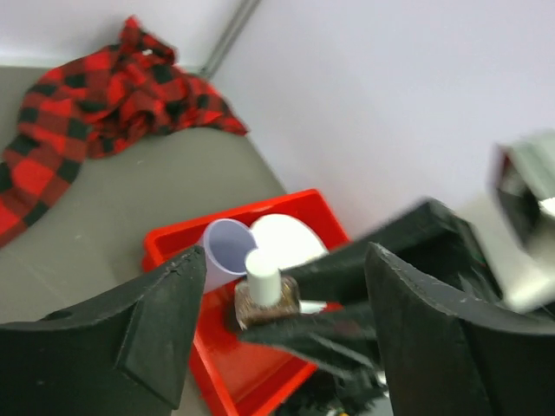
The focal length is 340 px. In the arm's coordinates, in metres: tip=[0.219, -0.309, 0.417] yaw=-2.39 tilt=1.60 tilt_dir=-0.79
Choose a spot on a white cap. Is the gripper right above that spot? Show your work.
White cap: at (263, 272)
Going straight down, the gripper lands at: (268, 264)
Error right in the image ≈ -0.001 m
Error up in the image ≈ -0.004 m
Image right, in the arm's axes = (cos(yaw), sin(yaw)) = (cos(-2.39), sin(-2.39)) = (-0.731, -0.683)
Image up, in the arm's axes = (-sin(yaw), cos(yaw)) = (0.683, -0.731)
Move = error right × image right + error up × image up = -0.001 × (-0.731, -0.683) + (-0.004) × (0.683, -0.731) = (-0.002, 0.004) m
New position = tip + move = (0.219, -0.309) + (-0.002, 0.004) = (0.217, -0.305) m
Distance to move = √((-0.002)² + 0.004²) = 0.004 m
Lined up (within 0.02 m)? 0.004 < 0.02, so yes
